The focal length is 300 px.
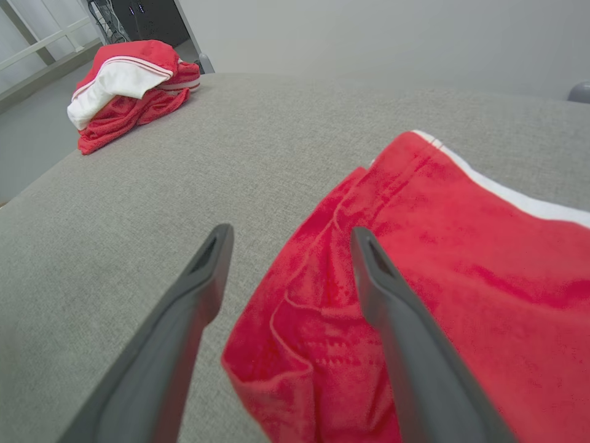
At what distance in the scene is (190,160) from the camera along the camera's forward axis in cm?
30.0

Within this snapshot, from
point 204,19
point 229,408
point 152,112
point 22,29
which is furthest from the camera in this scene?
point 22,29

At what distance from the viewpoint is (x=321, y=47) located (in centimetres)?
67.0

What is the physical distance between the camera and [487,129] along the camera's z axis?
233 mm

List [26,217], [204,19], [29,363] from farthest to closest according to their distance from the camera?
[204,19]
[26,217]
[29,363]

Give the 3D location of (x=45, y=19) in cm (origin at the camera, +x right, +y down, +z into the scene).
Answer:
(-193.8, -156.3, 219.5)

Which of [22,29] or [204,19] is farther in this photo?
[22,29]

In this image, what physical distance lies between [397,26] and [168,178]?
0.51 m

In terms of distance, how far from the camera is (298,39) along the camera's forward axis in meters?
0.69

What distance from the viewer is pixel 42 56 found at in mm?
2289

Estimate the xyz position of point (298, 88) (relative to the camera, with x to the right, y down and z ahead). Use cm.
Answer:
(0.4, -16.7, 37.2)

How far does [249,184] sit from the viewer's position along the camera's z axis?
250 mm

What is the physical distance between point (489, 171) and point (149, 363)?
0.727 ft

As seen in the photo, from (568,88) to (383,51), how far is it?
0.32m

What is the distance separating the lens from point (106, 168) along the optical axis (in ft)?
1.14

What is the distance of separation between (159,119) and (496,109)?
389 mm

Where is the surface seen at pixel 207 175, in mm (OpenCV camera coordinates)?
(-80, -42, 274)

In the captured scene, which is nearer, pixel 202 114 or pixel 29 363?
pixel 29 363

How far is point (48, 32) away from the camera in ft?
7.36

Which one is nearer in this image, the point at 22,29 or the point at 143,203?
the point at 143,203

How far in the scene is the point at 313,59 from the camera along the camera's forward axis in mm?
707

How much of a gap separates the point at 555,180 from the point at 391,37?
19.55 inches

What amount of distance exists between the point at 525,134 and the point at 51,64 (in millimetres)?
3242
